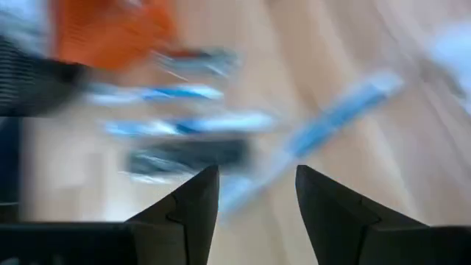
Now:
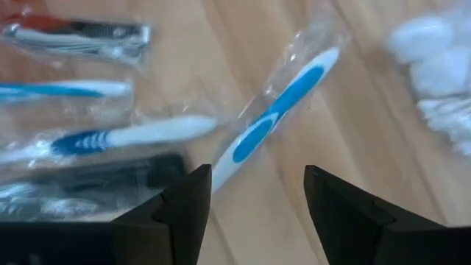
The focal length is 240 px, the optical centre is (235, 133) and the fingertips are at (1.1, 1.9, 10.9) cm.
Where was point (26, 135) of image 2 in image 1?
[162, 119]
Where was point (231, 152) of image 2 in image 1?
[287, 144]
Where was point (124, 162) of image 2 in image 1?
[210, 141]
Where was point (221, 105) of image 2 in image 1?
[283, 110]
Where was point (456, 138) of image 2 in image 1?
out of view
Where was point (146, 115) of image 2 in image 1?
[231, 113]
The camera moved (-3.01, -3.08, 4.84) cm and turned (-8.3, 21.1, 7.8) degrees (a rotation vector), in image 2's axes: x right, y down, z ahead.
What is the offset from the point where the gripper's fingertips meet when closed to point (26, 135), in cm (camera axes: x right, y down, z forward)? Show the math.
Same point in image 1: (162, 119)
Lens distortion: small
With the camera's turn undone = (162, 119) rotated by (8.3, -21.1, -7.8) degrees = (40, 96)
Disparity in y = 96 - 135 = -39 px
Pixels from centre = 96 - 133 = -37 px
Depth = (focal length * move down - pixels from centre * move ahead) / disparity = (240 * (-3.08) - (-37) * 4.84) / (-39) = (-739.2 - (-179.08)) / (-39) = -560.12 / (-39) = 14.4 cm
Right of the camera = (x - centre x) * depth / focal length = (26 - 235) * 14.4 / 240 = -12.5 cm
Down from the camera = (y - centre y) * depth / focal length = (135 - 133) * 14.4 / 240 = 0.1 cm
Offset = (right, down, depth) - fingertips = (-12.5, 0.1, 14.4) - (1.1, 1.9, 10.9) = (-13.6, -1.8, 3.5) cm
Is that point where the fingertips would close? no
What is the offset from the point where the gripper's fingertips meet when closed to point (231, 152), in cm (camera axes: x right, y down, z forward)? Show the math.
Same point in image 1: (287, 144)
Lens distortion: small
With the camera's turn undone = (287, 144) rotated by (8.3, -21.1, -7.8) degrees = (196, 108)
Disparity in y = 108 - 152 = -44 px
Pixels from centre = 108 - 133 = -25 px
Depth = (focal length * move down - pixels from centre * move ahead) / disparity = (240 * (-3.08) - (-25) * 4.84) / (-44) = (-739.2 - (-121)) / (-44) = -618.2 / (-44) = 14.1 cm
Right of the camera = (x - centre x) * depth / focal length = (231 - 235) * 14.1 / 240 = -0.2 cm
Down from the camera = (y - centre y) * depth / focal length = (152 - 133) * 14.1 / 240 = 1.1 cm
Offset = (right, down, depth) - fingertips = (-0.2, 1.1, 14.1) - (1.1, 1.9, 10.9) = (-1.3, -0.8, 3.2) cm
Is that point where the fingertips would close? no
